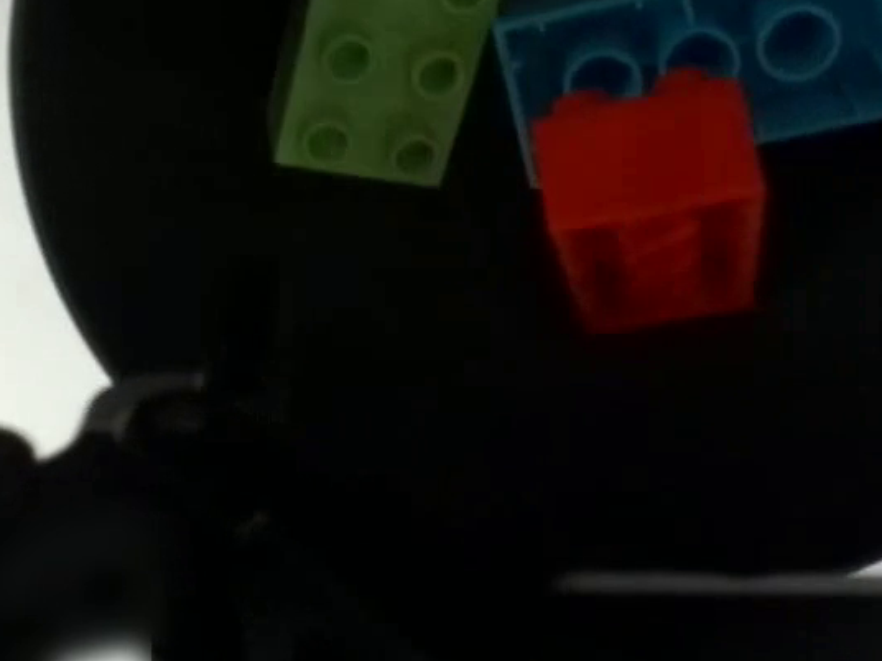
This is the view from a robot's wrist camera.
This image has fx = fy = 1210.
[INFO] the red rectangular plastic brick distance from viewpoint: 18.4 centimetres.
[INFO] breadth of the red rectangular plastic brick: 3.2 centimetres.
